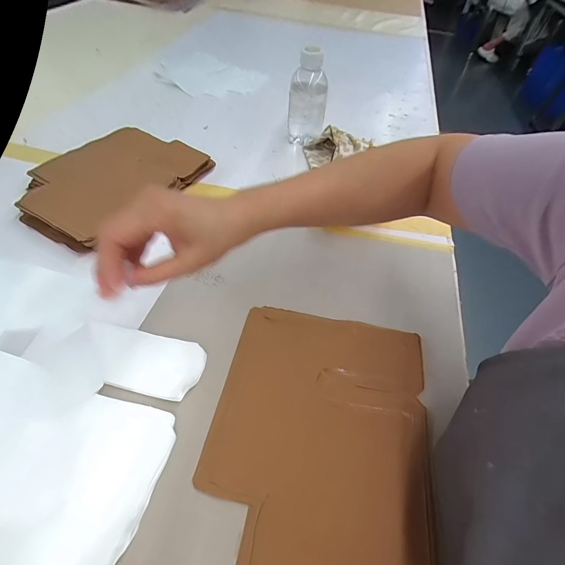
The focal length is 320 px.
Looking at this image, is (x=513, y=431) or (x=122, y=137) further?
(x=122, y=137)

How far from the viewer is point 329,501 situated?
0.907ft

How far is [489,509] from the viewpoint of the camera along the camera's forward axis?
183 mm

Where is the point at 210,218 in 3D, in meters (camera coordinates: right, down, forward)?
(-0.057, -0.051, 0.259)

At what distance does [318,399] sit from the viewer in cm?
32.8

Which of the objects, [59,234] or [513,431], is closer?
[513,431]

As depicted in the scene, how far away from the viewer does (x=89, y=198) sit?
49.3cm

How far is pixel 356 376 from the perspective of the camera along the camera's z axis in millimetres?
341

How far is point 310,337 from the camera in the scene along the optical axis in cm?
36.8

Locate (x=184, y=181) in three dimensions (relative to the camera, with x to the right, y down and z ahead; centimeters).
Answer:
(-16.1, -16.6, 53.2)

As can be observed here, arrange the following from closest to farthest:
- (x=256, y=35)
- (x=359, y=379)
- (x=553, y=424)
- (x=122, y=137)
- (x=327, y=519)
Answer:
(x=553, y=424) < (x=327, y=519) < (x=359, y=379) < (x=122, y=137) < (x=256, y=35)

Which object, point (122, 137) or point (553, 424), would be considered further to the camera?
point (122, 137)

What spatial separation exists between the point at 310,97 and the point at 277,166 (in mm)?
137

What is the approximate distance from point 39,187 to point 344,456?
1.817ft

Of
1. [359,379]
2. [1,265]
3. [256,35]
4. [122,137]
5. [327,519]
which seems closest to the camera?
[327,519]

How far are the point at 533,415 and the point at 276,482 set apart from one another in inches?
8.03

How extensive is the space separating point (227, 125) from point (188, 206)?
503 millimetres

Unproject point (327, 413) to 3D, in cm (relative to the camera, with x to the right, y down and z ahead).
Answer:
(4.5, 12.8, 31.8)

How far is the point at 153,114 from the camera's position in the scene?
0.714 meters

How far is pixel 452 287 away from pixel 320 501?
1.042 feet

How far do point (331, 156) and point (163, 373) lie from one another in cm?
48.0

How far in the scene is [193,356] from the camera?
0.341m

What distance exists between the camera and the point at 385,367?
0.346 meters
